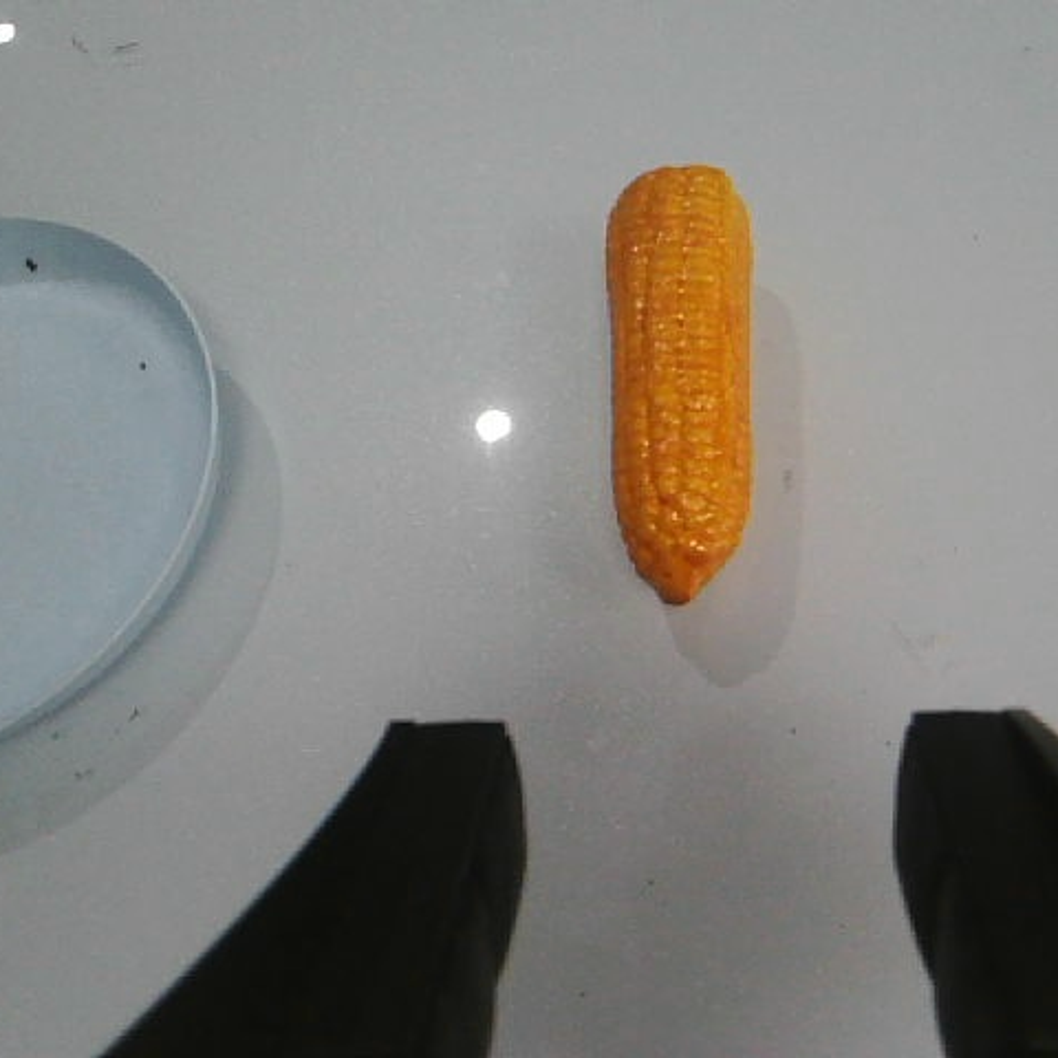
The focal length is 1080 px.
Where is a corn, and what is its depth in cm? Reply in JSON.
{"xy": [677, 225], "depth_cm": 31.2}
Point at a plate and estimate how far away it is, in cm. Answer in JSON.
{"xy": [100, 373], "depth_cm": 36.7}
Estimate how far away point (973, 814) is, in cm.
9.7
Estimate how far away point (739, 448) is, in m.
0.30
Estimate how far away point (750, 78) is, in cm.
39.5
